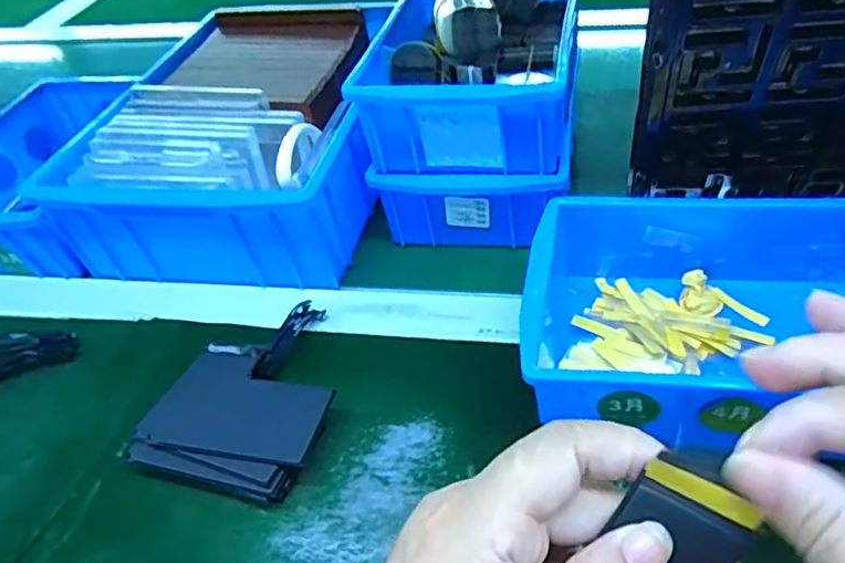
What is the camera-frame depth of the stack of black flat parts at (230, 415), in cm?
36.9
